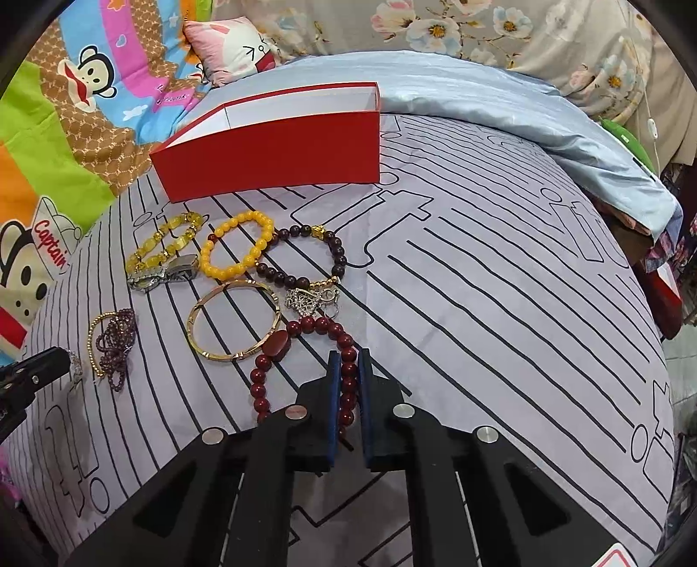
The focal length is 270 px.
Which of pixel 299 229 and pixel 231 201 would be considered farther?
pixel 231 201

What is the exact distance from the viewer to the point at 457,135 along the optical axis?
294 millimetres

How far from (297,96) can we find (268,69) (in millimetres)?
847

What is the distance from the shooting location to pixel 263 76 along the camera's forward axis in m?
0.62

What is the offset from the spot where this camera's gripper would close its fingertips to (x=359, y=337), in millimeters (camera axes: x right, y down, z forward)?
(4, -14, 9)

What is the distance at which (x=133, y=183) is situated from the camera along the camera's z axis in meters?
0.31

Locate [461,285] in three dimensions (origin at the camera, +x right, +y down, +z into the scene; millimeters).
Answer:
(67, -5, 151)

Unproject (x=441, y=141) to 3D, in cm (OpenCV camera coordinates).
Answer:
(11.1, -18.5, 27.9)

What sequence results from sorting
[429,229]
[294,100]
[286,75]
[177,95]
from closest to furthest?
1. [429,229]
2. [294,100]
3. [177,95]
4. [286,75]

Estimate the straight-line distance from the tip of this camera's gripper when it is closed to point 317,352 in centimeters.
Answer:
2.0

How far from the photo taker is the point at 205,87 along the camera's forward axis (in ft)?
1.92

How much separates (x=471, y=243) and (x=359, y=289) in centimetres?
8.7

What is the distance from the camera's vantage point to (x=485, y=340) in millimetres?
129

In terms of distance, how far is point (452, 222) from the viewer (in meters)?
0.18

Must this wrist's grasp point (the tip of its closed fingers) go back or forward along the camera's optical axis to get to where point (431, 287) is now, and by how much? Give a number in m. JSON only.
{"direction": "forward", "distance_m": 0.023}

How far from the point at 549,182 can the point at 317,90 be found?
0.31 metres

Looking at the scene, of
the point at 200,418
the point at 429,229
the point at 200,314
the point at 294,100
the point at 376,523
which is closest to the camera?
the point at 376,523

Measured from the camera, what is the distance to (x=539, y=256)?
0.16 meters

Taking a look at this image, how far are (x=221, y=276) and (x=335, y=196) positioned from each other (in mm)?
111

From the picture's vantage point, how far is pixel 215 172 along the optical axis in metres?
0.21

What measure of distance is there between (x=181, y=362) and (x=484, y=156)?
344 mm

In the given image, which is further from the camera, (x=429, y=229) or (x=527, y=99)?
(x=527, y=99)

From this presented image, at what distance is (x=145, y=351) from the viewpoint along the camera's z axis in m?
0.14

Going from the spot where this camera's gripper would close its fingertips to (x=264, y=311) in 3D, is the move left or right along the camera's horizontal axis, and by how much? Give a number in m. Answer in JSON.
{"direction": "left", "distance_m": 0.051}

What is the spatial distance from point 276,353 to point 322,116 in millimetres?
169

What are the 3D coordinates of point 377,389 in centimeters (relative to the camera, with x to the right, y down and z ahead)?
(0.9, 3.2, 8.5)
